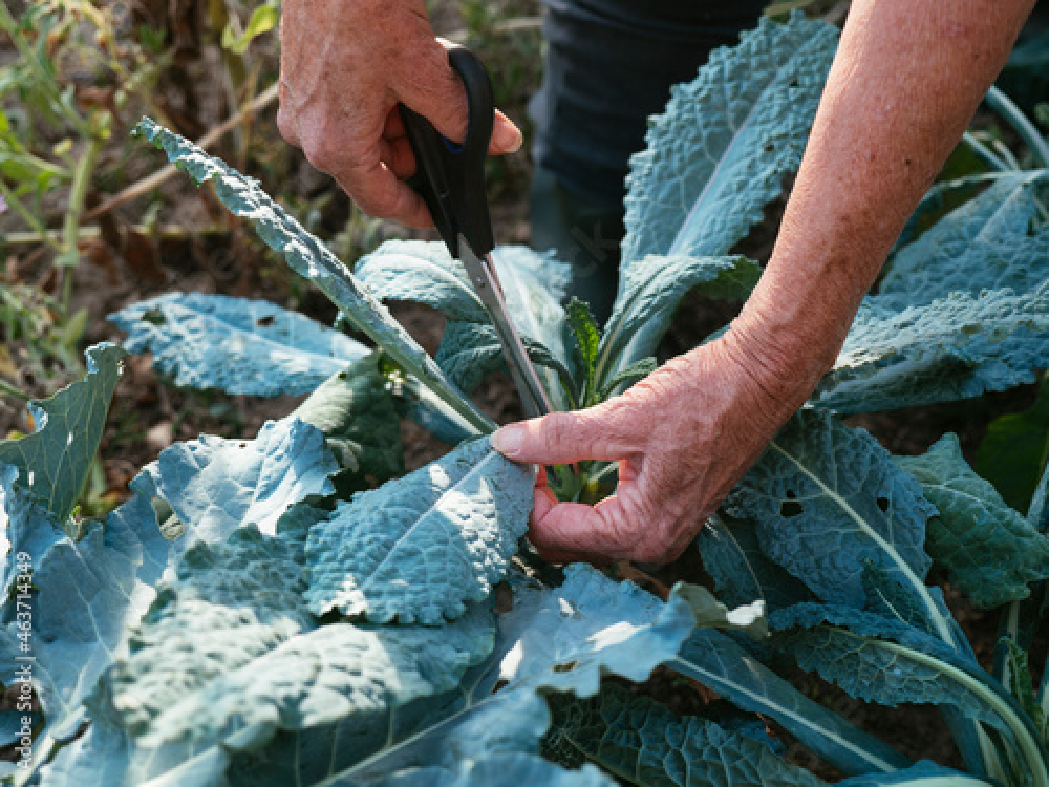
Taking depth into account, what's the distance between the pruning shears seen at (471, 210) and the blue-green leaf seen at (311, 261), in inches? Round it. 3 in
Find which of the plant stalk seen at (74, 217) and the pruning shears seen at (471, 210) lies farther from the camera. the plant stalk
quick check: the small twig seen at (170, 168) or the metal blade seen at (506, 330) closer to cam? the metal blade
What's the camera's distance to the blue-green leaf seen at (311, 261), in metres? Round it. 0.60 m
